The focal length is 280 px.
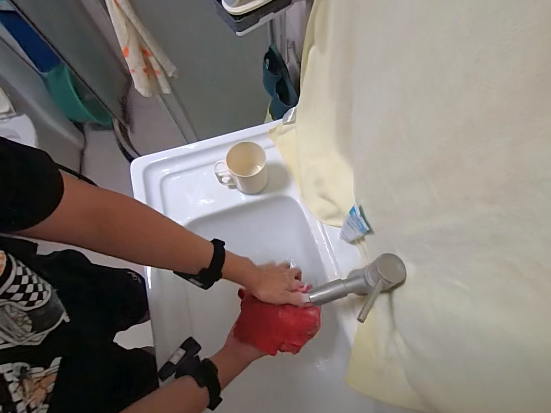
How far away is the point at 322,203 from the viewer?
2.053 feet

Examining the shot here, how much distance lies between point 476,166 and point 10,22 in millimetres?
1675

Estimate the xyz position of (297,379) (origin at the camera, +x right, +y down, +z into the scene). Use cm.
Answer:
(4.3, 34.0, 55.3)

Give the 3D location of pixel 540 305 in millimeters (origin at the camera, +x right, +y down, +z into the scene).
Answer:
(181, 67, 192)

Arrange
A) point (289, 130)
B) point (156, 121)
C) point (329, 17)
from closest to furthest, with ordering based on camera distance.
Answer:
point (329, 17)
point (289, 130)
point (156, 121)

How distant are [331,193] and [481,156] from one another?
1.291 feet

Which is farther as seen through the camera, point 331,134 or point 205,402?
point 331,134

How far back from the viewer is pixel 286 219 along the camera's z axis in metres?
0.66

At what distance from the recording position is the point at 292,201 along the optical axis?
2.148ft

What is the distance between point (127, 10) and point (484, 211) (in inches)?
30.90

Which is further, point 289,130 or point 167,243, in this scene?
point 289,130

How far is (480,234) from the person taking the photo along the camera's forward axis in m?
0.23

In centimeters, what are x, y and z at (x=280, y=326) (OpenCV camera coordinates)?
(0.9, 20.7, 48.6)

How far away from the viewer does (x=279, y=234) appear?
67.1 cm

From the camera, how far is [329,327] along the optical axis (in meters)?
0.60

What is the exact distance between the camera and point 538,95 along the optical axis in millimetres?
148

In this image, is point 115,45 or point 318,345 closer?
point 318,345

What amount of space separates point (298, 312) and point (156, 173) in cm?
44.1

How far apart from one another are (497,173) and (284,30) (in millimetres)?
721

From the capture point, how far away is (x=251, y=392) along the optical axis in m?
0.53

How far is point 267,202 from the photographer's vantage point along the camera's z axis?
658 mm

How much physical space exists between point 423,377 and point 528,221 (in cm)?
27.6

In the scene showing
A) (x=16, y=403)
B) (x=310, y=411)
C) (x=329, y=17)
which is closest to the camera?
(x=16, y=403)
